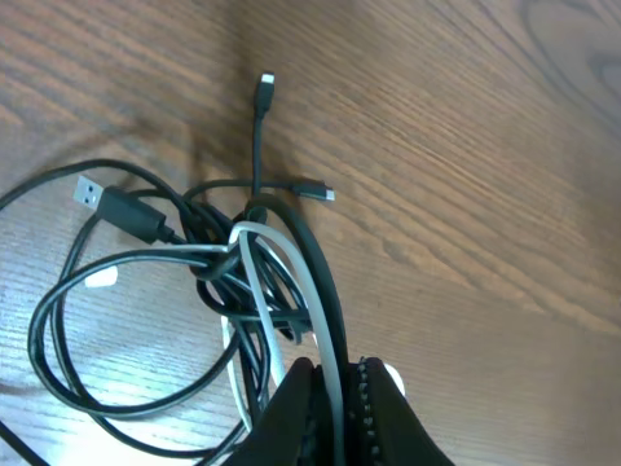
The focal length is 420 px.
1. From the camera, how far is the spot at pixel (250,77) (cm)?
Approx. 27.9 centimetres.
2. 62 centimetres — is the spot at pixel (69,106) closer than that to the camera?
Yes.
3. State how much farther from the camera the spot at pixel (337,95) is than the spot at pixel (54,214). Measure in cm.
Approx. 5.0 centimetres.
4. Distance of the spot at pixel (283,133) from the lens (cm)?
Approx. 29.1 centimetres.
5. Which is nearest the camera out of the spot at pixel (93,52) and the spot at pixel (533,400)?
The spot at pixel (93,52).
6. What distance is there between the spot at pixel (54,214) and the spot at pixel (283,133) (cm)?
Approx. 14.6 centimetres.
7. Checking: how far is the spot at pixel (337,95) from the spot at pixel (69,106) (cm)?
Approx. 16.7 centimetres.
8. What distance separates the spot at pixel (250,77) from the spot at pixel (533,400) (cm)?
Approx. 39.9 centimetres.
